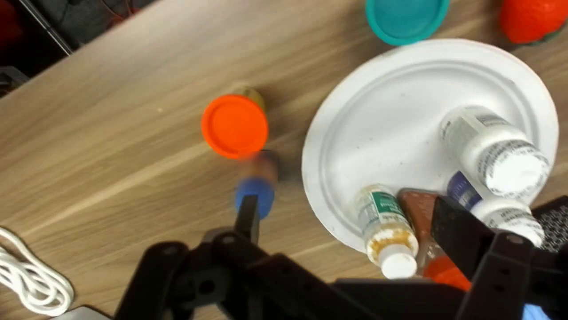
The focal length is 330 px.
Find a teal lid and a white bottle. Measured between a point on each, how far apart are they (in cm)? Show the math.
Teal lid: at (405, 20), depth ≈ 21.3 cm
White bottle: at (502, 160), depth ≈ 21.8 cm
Gap in the image plane ≈ 11.3 cm
Depth gap = 21.8 − 21.3 = 0.5 cm
Distance = √(gap in the image plane² + depth gap²) = √(11.3² + 0.5²) = 11.3 cm
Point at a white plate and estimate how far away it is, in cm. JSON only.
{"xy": [373, 145], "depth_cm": 30.7}
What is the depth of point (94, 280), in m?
0.414
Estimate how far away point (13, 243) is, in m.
0.384
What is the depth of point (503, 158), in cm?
21.7
